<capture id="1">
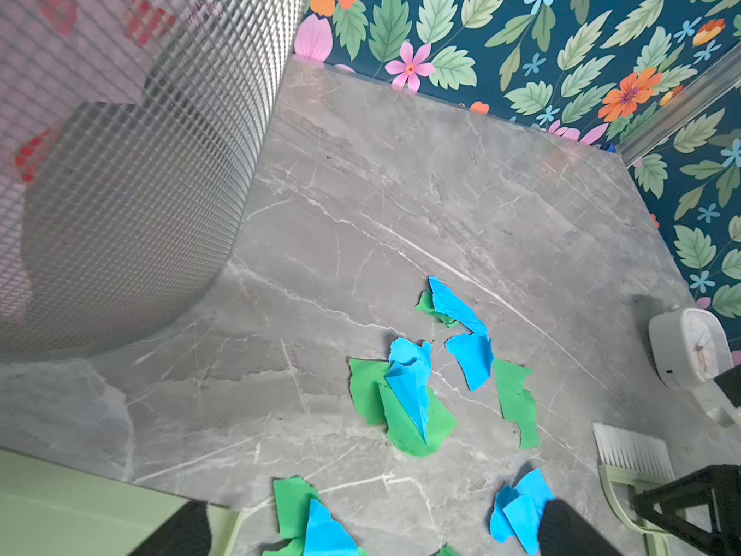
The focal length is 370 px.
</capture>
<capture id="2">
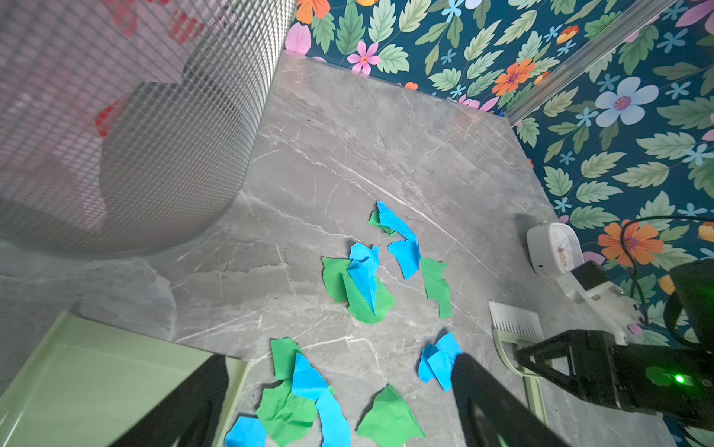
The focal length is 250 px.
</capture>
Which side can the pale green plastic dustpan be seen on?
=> left
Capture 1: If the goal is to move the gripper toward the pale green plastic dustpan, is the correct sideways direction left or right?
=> left
